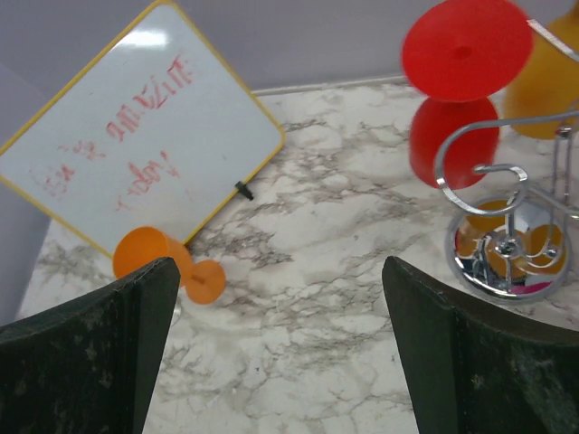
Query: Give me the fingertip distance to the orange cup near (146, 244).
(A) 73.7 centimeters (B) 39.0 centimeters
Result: B
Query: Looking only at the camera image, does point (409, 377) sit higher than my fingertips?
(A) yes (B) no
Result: B
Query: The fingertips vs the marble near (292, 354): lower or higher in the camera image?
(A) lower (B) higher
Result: B
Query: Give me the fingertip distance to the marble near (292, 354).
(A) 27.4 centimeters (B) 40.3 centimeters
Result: B
